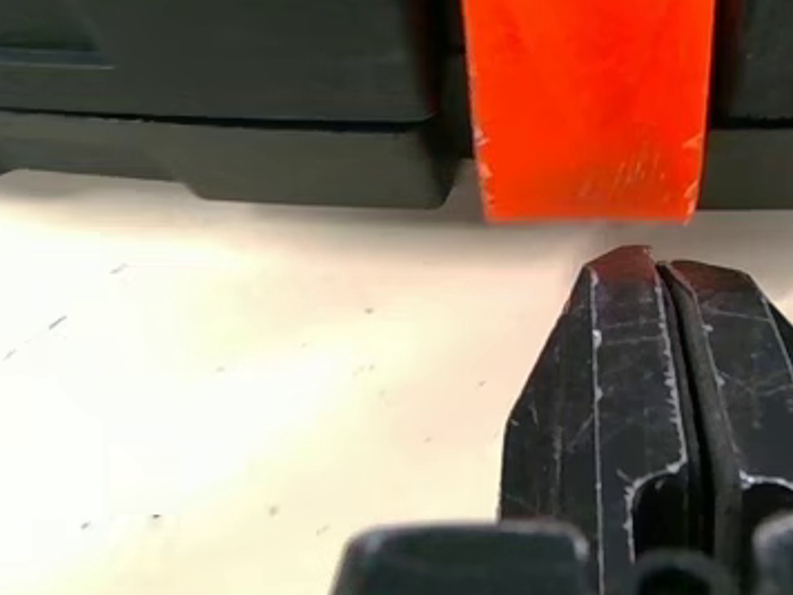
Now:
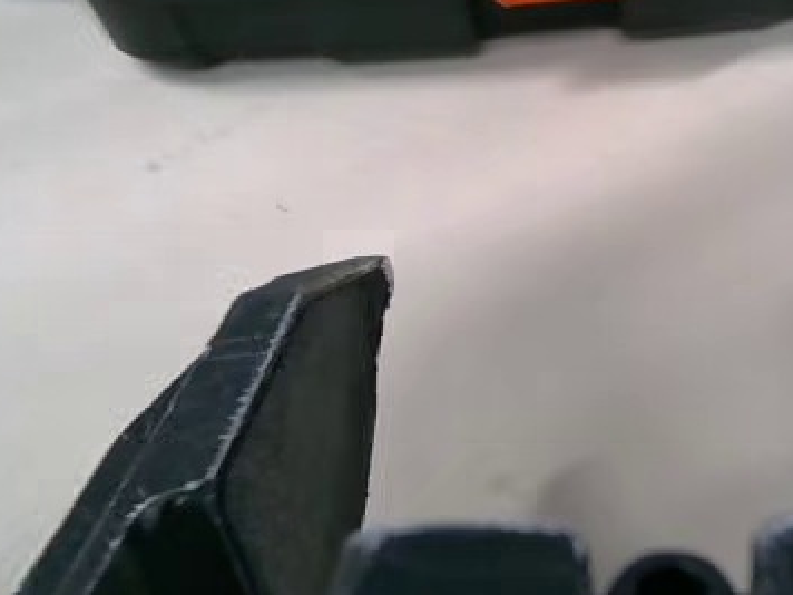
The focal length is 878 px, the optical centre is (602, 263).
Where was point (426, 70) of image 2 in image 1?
[364, 230]
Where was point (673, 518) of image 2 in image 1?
out of view
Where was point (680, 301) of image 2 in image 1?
out of view
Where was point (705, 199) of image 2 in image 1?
out of view
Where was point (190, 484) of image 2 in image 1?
on the gripper
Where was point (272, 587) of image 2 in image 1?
on the gripper
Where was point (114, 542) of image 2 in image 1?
on the gripper
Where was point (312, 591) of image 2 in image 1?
on the gripper
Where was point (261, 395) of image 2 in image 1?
on the gripper
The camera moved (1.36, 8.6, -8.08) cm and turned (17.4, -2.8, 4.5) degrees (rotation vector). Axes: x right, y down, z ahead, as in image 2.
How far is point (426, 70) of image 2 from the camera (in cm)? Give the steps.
Same point in image 1: (364, 230)
Lens distortion: small
Without the rotation = (364, 230) rotated by (-17.4, 2.8, -4.5) degrees = (410, 519)
Parallax in y = 519 − 70 = 449 px
Pixels from centre = 519 − 263 = 256 px
Depth = (focal length × move down − pixels from centre × move ahead) / parallax = (878 × 8.6 − 256 × (-8.08)) / 449 = (7550.8 − (-2068.48)) / 449 = 9619.28 / 449 = 21.4 cm
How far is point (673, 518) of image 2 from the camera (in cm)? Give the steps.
Same point in image 1: out of view, so can't triangulate
Depth ≈ 12.4 cm
